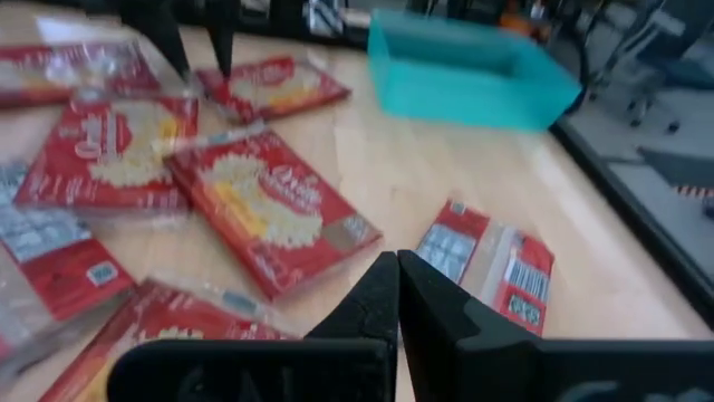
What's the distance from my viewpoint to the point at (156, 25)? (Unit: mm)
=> Depth: 370 millimetres.
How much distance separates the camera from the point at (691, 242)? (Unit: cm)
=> That's 177.5 centimetres.
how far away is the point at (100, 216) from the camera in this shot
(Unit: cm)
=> The camera is 24.8 centimetres from the point at (100, 216).
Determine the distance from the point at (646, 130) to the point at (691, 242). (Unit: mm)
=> Estimated: 1267 millimetres.
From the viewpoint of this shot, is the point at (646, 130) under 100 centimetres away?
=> No.
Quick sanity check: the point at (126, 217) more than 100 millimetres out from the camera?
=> Yes.
